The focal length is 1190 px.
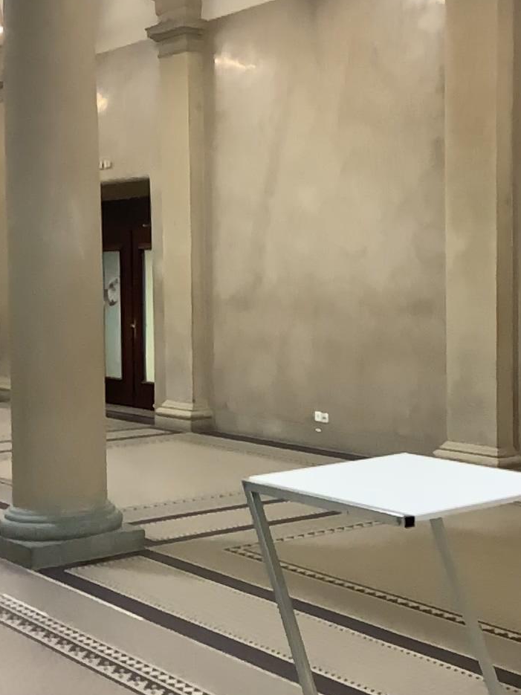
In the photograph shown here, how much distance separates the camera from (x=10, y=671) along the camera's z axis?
190 inches

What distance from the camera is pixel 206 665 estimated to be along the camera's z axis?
15.9 ft

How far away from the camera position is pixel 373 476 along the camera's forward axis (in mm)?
2960

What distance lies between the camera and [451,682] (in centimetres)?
459
